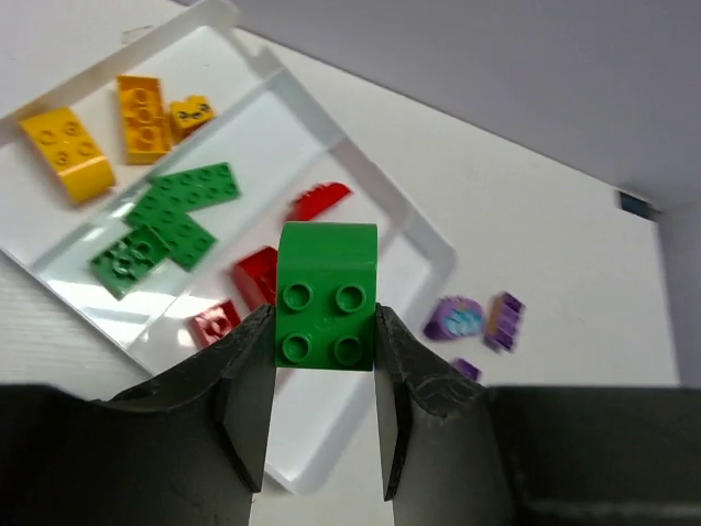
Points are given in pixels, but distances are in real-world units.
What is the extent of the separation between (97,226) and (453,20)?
13.97 inches

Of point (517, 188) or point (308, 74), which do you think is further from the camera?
point (517, 188)

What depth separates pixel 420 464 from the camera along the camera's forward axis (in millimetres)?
55

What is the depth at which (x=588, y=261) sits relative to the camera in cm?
63.2

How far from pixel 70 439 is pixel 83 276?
0.31 metres

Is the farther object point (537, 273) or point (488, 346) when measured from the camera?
point (537, 273)

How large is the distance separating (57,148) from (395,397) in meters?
0.30

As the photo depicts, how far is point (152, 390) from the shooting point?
0.07 metres

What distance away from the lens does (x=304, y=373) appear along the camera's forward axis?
0.38 meters

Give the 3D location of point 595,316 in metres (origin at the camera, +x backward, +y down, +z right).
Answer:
(-0.614, 0.076, 0.348)

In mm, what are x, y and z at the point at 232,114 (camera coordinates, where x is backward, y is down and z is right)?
(-385, -132, -105)

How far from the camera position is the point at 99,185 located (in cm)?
29.7

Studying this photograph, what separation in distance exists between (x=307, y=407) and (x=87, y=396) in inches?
6.61

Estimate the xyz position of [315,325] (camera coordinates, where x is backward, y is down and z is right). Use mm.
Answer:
(-137, 20, -11)

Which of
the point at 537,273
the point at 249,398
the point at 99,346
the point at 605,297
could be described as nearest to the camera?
the point at 249,398

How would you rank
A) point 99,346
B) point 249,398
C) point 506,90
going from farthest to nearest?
point 506,90 > point 99,346 > point 249,398

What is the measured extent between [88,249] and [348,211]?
228 mm

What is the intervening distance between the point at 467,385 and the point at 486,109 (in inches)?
20.37

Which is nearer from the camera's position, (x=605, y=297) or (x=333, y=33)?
(x=333, y=33)

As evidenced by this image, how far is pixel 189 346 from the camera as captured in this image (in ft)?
1.08

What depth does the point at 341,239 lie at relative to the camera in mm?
141

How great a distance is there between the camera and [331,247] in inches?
5.50

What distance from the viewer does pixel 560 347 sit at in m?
0.56
